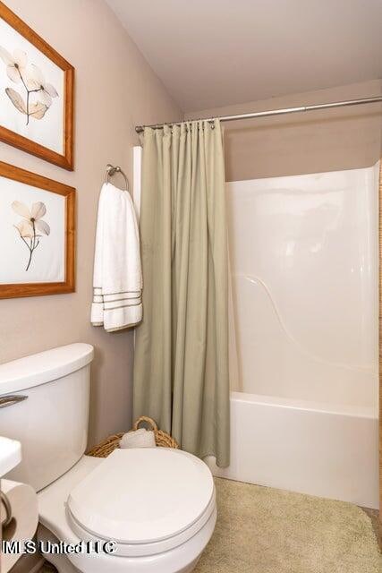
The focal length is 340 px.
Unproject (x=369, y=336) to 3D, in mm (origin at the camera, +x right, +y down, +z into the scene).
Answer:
(1144, 317, 2150)

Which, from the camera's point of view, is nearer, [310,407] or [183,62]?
[310,407]

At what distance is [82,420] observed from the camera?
1209 mm

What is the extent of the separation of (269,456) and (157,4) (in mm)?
2273

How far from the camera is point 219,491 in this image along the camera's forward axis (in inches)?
63.9

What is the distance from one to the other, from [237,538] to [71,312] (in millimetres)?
1137

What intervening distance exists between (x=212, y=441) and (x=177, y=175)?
1.39m

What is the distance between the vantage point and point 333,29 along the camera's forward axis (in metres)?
1.81

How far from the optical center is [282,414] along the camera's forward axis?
5.24 ft

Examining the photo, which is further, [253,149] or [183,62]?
[253,149]

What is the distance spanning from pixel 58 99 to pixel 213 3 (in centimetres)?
96

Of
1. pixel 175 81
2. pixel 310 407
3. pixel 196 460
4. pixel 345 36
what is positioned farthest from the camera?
pixel 175 81

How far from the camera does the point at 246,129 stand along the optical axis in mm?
2664

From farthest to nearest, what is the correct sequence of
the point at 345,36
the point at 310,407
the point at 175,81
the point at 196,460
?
1. the point at 175,81
2. the point at 345,36
3. the point at 310,407
4. the point at 196,460

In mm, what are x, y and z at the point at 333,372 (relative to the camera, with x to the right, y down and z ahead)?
(933, 561, 2207)

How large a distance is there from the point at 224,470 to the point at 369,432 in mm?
723

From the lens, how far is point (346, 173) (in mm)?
2199

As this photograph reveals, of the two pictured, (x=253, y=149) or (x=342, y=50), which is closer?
(x=342, y=50)

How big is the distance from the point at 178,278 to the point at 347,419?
1.03 m

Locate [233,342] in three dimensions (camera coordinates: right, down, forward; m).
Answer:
(0.25, 0.34, 2.03)

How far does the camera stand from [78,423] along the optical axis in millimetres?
1179

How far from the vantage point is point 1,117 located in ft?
3.51

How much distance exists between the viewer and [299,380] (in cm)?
225
